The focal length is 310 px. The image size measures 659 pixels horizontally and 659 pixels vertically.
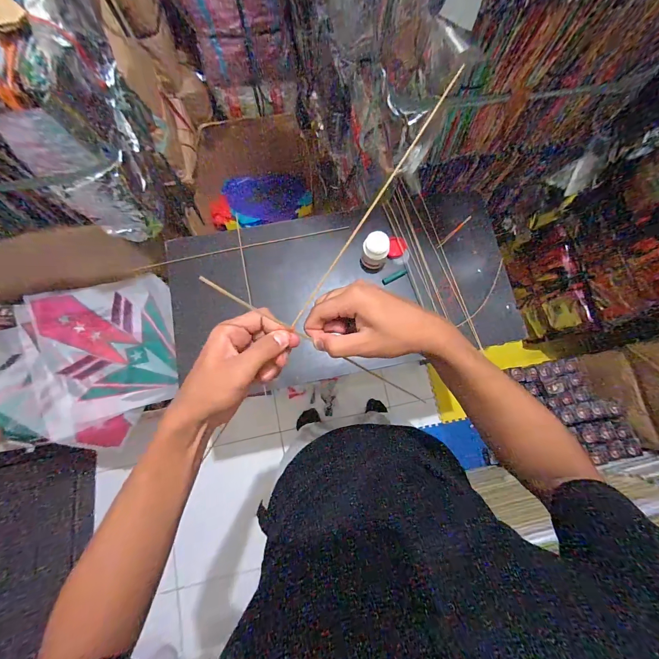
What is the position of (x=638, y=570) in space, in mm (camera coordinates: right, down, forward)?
(255, 199, 248)

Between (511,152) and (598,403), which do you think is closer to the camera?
(511,152)

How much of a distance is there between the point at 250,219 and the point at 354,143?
0.567 metres

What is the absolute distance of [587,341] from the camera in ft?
3.904

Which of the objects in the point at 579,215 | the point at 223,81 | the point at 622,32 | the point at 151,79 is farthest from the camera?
the point at 223,81

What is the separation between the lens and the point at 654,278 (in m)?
0.897

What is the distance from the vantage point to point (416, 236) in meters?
0.757

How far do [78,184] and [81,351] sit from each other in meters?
0.528

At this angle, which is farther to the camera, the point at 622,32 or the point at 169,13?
the point at 169,13

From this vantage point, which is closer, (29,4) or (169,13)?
(29,4)

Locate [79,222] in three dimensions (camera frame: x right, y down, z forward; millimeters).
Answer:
(-604, -259, 746)

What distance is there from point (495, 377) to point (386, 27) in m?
0.771

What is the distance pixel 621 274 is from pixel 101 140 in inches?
57.09

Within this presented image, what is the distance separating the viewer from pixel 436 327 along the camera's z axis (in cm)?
31.0

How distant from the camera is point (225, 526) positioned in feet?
4.526

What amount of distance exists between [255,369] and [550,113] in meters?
1.006

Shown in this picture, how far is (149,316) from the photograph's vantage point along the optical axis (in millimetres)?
987

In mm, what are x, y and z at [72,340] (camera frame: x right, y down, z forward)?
(-785, 34, 943)

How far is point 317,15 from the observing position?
0.975 m

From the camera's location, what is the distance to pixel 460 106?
687 mm

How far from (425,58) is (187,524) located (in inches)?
67.86

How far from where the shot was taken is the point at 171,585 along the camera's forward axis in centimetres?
125.4

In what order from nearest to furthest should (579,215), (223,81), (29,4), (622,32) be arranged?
(29,4) < (622,32) < (579,215) < (223,81)
